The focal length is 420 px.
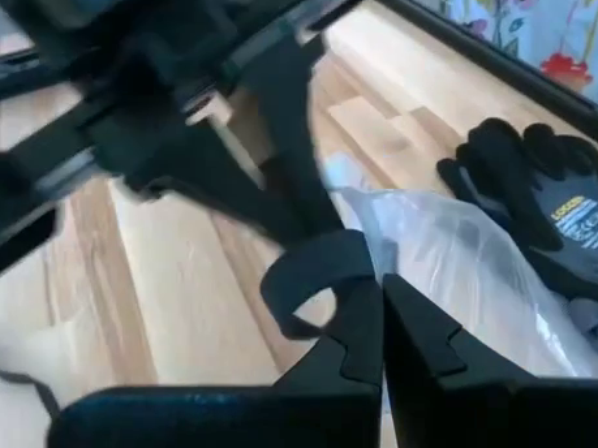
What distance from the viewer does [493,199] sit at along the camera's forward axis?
0.316 m

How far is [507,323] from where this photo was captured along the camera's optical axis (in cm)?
25.7

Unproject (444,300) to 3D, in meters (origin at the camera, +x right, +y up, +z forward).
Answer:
(0.096, -0.050, 0.271)

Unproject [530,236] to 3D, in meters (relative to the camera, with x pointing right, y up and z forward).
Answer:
(0.166, -0.009, 0.287)

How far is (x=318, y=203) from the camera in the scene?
0.466ft

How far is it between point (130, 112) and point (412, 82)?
0.394 m

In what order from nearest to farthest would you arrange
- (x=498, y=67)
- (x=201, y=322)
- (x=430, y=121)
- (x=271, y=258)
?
(x=201, y=322)
(x=271, y=258)
(x=430, y=121)
(x=498, y=67)

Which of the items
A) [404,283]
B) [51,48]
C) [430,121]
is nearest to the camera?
[404,283]

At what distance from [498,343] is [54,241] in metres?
0.345

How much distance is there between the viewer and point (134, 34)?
4.51 inches

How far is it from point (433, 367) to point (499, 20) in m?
1.545

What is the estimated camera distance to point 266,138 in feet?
0.441

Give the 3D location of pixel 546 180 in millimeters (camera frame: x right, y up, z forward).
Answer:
(192, 34, 311)

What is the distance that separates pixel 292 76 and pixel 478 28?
5.154 ft

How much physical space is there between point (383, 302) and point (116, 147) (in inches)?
3.23

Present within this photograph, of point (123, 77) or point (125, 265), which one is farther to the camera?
point (125, 265)

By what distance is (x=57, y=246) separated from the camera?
0.360 meters

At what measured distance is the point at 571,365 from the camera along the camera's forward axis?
0.234 metres

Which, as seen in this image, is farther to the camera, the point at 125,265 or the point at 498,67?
the point at 498,67

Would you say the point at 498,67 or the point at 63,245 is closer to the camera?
the point at 63,245

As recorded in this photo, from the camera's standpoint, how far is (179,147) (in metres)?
0.118

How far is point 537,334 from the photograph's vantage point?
249 mm

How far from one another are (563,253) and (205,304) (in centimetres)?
25.1
